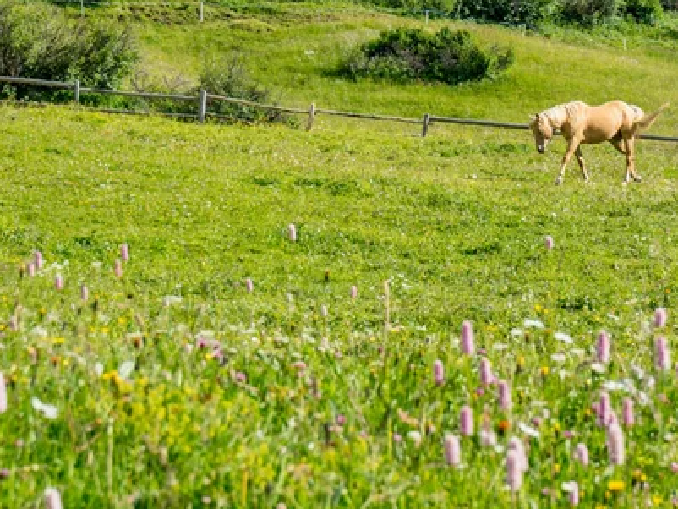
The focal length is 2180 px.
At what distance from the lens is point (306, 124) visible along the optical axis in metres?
73.7

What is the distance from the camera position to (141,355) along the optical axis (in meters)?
11.3

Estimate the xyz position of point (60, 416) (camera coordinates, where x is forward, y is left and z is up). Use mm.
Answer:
(9526, 1215, -707)

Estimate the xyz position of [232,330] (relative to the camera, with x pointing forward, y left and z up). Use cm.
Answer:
(1443, 70, -50)

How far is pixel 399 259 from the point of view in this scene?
35.4 m

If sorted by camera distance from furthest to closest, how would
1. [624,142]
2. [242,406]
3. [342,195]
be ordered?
[624,142] → [342,195] → [242,406]

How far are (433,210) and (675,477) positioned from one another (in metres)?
32.0

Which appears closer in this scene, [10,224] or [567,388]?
[567,388]

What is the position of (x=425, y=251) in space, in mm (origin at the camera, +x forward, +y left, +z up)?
(36515, -1443, 57)

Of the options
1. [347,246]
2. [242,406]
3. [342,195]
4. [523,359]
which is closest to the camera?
[242,406]

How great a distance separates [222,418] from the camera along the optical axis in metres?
9.83

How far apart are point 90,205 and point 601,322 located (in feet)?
49.8

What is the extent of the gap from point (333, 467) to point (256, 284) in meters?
22.5

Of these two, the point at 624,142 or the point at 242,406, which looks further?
the point at 624,142

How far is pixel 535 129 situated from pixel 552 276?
1721 cm

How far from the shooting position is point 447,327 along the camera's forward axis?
1011 inches

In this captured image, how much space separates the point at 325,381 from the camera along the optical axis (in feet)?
38.9

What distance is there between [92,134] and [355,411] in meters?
46.1

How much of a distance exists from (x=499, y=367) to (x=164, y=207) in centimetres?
2894

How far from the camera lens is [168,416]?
31.2 feet

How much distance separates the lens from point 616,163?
61241 millimetres

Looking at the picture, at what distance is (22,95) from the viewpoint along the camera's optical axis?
7277 centimetres

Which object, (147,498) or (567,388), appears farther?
(567,388)
